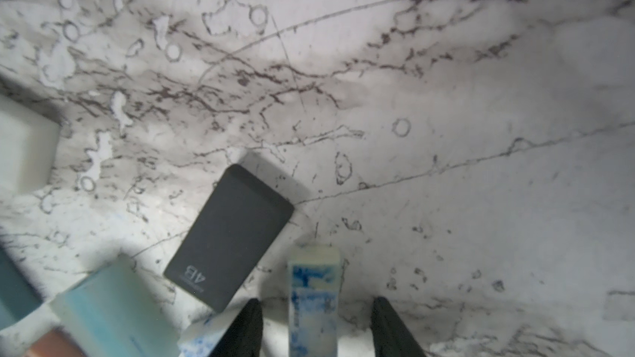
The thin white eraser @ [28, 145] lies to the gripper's left.
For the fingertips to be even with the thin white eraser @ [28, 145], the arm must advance 0.4 in.
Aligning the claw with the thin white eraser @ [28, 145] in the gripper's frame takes 3.6 in left and 2.4 in up.
